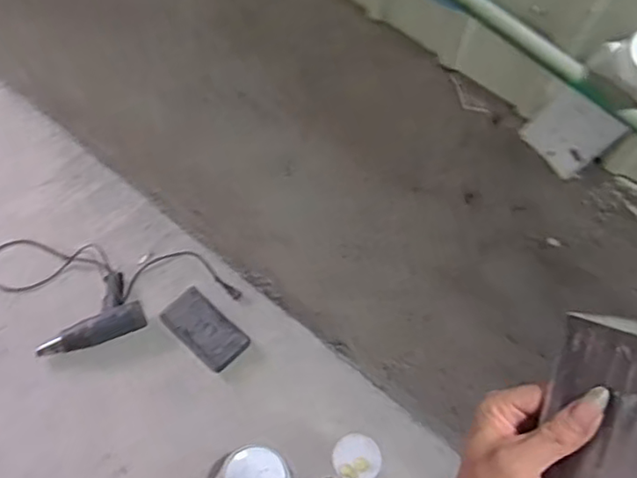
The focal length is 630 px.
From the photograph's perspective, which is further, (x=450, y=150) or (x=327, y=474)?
(x=327, y=474)

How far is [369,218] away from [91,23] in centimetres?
69.8

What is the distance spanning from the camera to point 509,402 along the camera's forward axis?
0.417 metres

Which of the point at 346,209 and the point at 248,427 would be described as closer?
the point at 346,209

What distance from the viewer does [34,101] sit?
190.9cm

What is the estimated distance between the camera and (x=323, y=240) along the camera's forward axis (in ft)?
4.083

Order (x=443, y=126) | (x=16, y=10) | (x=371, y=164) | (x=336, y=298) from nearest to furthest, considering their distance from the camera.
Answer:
(x=443, y=126) < (x=371, y=164) < (x=336, y=298) < (x=16, y=10)

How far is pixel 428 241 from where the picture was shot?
1.037 m

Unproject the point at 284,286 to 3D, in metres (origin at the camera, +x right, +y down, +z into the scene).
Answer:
(-0.085, 0.119, 1.523)

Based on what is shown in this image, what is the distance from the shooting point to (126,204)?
180.3cm

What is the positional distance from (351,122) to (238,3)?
0.251m

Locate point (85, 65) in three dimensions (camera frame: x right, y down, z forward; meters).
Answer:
(-0.544, -0.402, 1.457)

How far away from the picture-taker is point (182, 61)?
1.151m

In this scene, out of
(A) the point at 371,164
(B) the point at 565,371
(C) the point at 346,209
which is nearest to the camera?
(B) the point at 565,371

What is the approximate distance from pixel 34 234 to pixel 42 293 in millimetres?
203

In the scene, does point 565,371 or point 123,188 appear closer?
point 565,371

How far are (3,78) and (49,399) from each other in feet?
3.458

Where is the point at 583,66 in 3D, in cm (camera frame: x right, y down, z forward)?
(26.7, -17.3, 65.8)

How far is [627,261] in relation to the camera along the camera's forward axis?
797 millimetres

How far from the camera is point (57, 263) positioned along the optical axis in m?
1.662

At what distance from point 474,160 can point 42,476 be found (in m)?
1.140

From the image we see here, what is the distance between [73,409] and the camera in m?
1.424

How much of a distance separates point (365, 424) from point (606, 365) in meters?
1.164
